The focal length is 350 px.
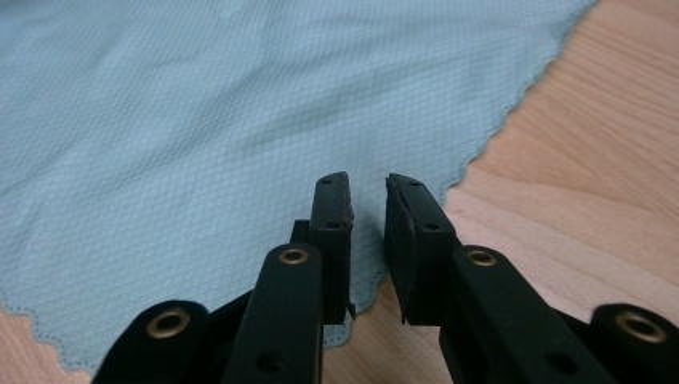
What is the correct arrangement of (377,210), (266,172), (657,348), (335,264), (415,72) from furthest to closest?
(415,72), (266,172), (377,210), (335,264), (657,348)

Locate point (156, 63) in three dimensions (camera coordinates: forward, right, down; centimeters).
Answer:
(15.2, -8.0, -5.7)

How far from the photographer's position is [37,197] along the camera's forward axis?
0.410 ft

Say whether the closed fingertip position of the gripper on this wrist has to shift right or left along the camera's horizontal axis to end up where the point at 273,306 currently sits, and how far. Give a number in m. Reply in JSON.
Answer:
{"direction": "left", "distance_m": 0.020}

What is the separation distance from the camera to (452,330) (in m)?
0.070

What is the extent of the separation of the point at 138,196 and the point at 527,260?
0.135m

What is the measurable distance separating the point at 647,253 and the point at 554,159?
4.1cm

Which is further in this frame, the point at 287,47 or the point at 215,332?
the point at 287,47

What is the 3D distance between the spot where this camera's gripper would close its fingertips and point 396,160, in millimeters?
27

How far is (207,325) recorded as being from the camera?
0.191ft

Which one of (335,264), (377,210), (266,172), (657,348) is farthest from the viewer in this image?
(266,172)

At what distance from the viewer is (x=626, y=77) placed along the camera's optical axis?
144 mm

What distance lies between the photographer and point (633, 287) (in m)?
0.107

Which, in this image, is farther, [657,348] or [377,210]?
[377,210]

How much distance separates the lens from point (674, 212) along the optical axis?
118 mm

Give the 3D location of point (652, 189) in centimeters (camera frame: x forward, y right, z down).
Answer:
(12.2, 11.0, -0.1)

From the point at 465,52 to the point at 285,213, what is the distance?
10.6 cm

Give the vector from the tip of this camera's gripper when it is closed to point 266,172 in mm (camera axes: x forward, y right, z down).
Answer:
(14, -35, -14)

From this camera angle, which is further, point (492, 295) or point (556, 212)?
point (556, 212)

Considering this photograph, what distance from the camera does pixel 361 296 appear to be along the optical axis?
0.326 feet

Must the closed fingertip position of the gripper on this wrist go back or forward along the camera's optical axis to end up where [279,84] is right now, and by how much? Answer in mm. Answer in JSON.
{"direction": "forward", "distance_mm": 30}

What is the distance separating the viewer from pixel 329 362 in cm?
10.0

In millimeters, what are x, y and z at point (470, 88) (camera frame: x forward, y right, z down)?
(143, 54, -42)

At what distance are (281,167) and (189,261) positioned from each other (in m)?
0.044

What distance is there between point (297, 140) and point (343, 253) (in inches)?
2.67

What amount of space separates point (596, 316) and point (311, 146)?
97mm

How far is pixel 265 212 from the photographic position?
0.120 m
